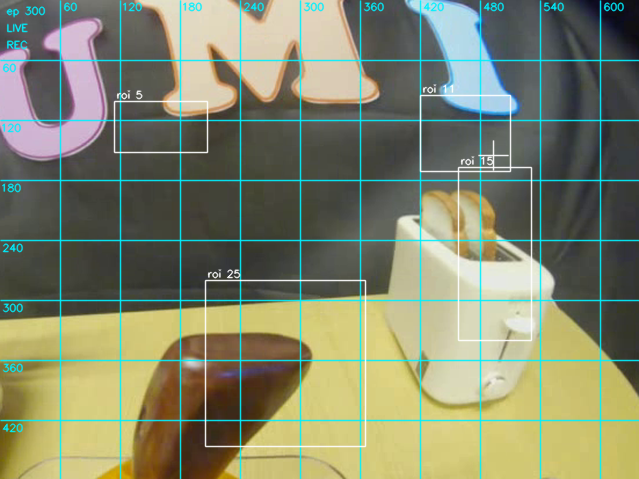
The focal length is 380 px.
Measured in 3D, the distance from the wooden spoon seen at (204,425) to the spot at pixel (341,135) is 632 millimeters.
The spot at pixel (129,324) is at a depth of 493 millimeters.
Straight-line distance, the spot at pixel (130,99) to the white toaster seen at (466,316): 603 millimeters.
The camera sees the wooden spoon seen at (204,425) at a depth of 63 millimeters.
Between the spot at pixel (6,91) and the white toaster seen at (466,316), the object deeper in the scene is the spot at pixel (6,91).
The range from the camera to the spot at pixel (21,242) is 549 millimeters.
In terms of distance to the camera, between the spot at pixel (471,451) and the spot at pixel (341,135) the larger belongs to the spot at pixel (341,135).
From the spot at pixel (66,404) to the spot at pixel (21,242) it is 436 millimeters.
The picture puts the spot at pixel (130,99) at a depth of 543 millimeters.
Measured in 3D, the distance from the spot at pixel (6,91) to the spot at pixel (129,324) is 545 millimeters.
